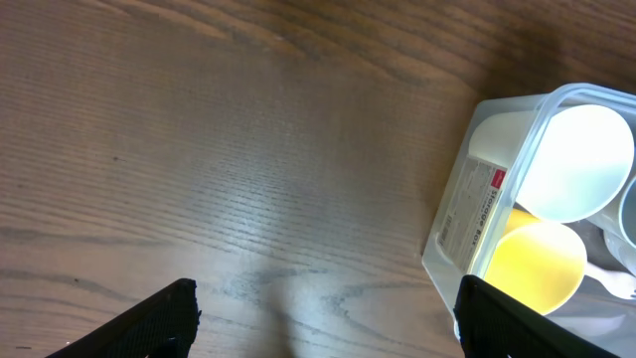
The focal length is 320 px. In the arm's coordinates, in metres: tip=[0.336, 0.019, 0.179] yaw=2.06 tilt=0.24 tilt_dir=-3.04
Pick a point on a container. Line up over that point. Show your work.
Container: pixel (592, 308)
Where the gripper would land: (298, 167)
Error right in the image ≈ 0.315 m
Error up in the image ≈ -0.156 m
Image right, in the arm's axes = (cos(yaw), sin(yaw)) = (cos(2.06), sin(2.06)) = (-0.470, 0.883)
Image up, in the arm's axes = (-sin(yaw), cos(yaw)) = (-0.883, -0.470)
Move = error right · image right + error up · image up = 0.315 · (-0.470, 0.883) + (-0.156) · (-0.883, -0.470) = (-0.010, 0.351) m
New position = tip + move = (0.336, 0.019) + (-0.010, 0.351) = (0.326, 0.370) m
Distance to move = √((-0.010)² + 0.351²) = 0.351 m
Lined up to begin with (within 0.02 m)? 0.351 ≥ 0.02, so no
